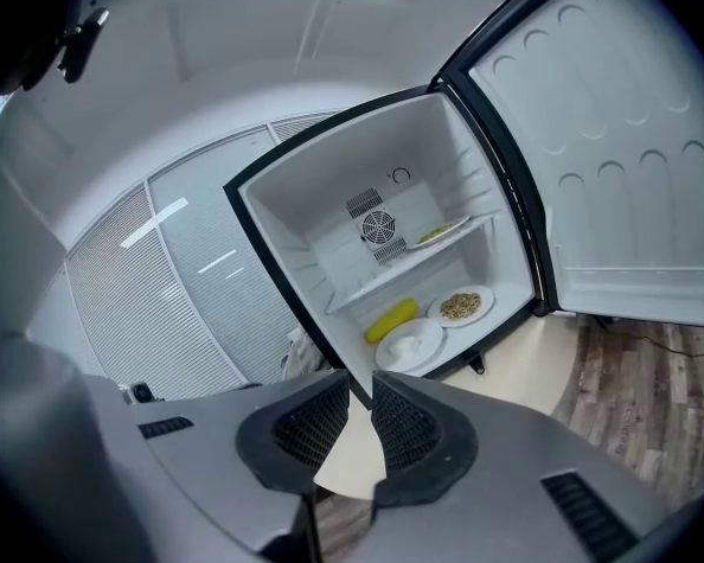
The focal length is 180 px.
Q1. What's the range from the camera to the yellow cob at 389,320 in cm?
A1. 44.1

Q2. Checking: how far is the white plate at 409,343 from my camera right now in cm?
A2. 33.5

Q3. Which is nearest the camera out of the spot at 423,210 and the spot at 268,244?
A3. spot at 268,244

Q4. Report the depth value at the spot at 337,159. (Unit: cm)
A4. 29.0

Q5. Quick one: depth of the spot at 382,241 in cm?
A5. 43.9

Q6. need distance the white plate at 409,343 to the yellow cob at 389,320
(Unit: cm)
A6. 11.1

